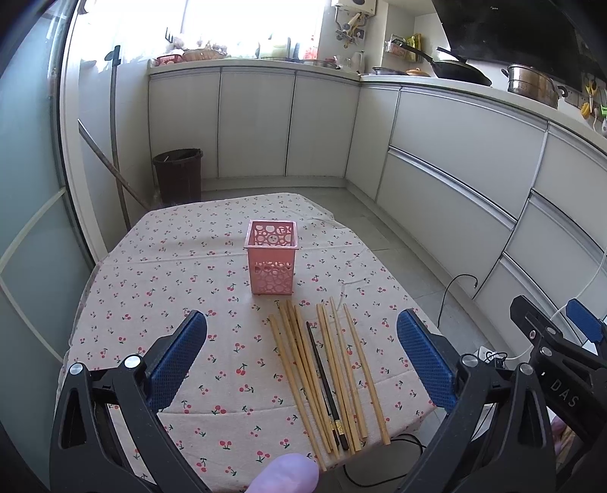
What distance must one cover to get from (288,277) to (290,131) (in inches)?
43.24

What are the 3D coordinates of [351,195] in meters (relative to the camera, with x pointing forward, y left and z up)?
(1.463, -0.313, 0.337)

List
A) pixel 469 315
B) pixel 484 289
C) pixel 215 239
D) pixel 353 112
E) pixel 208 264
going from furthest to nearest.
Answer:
1. pixel 353 112
2. pixel 469 315
3. pixel 484 289
4. pixel 215 239
5. pixel 208 264

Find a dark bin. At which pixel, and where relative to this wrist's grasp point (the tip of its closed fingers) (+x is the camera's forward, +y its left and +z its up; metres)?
(178, 176), offset (0.774, 0.557, 0.351)

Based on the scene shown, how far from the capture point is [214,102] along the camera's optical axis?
97.9 cm

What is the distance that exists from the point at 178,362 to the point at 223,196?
4.190ft

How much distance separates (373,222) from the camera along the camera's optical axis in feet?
3.899

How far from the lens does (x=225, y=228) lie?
512 mm

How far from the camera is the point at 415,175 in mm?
881

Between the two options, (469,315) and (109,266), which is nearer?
(109,266)

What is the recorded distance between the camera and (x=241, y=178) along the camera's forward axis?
4.247ft

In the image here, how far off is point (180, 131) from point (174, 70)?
1.155 feet

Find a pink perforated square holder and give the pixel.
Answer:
[271,262]

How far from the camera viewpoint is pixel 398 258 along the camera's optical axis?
960 millimetres

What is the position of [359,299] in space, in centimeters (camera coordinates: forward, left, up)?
(39.1, -9.6, -9.0)

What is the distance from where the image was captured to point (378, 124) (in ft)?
3.446

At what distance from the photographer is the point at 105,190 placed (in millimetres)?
567

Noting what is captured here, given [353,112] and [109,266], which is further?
[353,112]

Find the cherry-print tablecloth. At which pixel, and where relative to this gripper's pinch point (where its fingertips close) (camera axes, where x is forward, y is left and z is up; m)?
(151,288), offset (0.215, 0.266, -0.037)

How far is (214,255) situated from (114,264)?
23.0cm
